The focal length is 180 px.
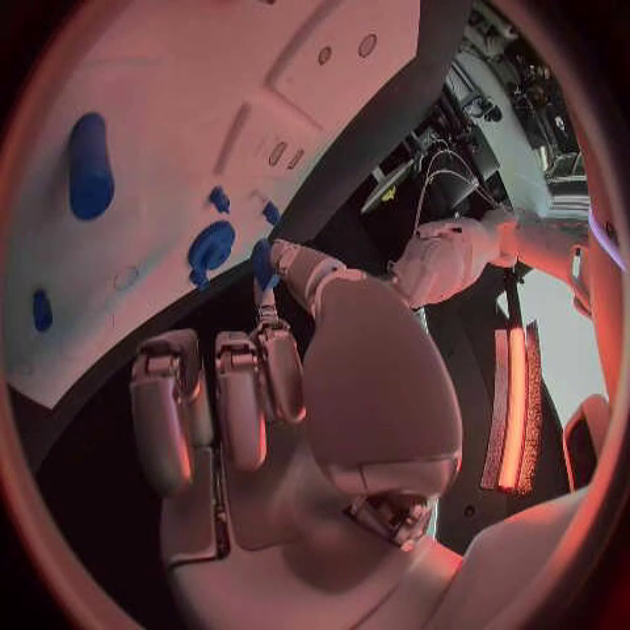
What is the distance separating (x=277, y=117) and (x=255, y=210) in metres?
0.119

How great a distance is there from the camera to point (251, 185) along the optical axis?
168 mm

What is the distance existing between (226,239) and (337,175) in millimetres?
278

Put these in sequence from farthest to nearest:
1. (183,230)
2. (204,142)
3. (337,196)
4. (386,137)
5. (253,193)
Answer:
(337,196), (386,137), (253,193), (183,230), (204,142)

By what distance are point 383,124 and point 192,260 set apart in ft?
1.255

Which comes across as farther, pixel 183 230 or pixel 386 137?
pixel 386 137

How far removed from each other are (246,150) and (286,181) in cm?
11.3

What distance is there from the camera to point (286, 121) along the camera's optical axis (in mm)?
119

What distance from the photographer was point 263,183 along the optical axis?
0.591 ft

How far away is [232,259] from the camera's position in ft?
0.913

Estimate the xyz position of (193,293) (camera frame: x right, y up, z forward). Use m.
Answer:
(-0.187, 0.028, 0.249)

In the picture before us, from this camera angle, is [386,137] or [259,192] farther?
[386,137]

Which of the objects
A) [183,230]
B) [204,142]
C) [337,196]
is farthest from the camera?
[337,196]

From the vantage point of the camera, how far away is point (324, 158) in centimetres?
23.3

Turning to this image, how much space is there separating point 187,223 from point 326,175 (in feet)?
0.847

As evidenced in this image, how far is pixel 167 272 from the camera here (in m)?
0.153

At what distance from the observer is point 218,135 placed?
0.090 m

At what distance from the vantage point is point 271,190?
20.7 cm

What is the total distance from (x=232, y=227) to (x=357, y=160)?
321 mm

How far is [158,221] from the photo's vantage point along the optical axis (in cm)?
10.0

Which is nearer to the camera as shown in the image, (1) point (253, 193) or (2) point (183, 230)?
(2) point (183, 230)

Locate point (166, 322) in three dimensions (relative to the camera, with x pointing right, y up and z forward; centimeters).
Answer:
(-23.5, -0.9, 23.3)

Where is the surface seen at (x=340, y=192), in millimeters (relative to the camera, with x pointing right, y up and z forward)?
(87, 282, 460)
